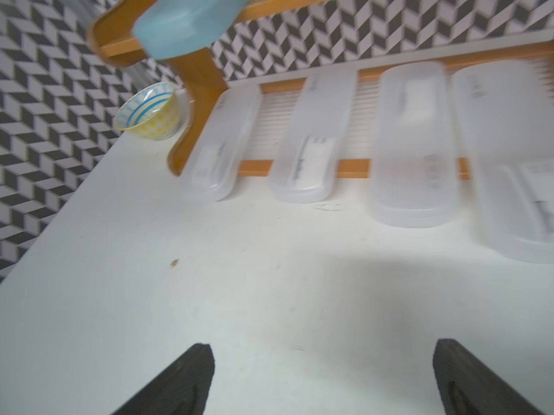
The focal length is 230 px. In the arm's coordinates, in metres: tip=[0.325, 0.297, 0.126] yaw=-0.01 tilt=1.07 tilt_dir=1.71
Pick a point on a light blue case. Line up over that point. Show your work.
Light blue case: at (178, 26)
Where the gripper would land: (344, 362)
Gap right in the picture: about -0.073 m
Gap up in the picture: about 0.171 m
Picture right, in the arm's axes = (cos(yaw), sin(yaw)) = (cos(-0.01), sin(-0.01)) = (1.000, -0.010)
Picture up, in the arm's axes = (-sin(yaw), cos(yaw)) = (0.010, 1.000)
Move = gap right * picture right + gap up * picture up = -0.073 * (1.000, -0.010) + 0.171 * (0.010, 1.000) = (-0.071, 0.172) m
Target = tip + move = (0.325, 0.297) + (-0.071, 0.172) = (0.254, 0.469) m
Distance to move = sqrt((-0.071)^2 + 0.172^2) = 0.186 m
Lined up before the move (within 0.02 m)? 0.186 >= 0.02, so no
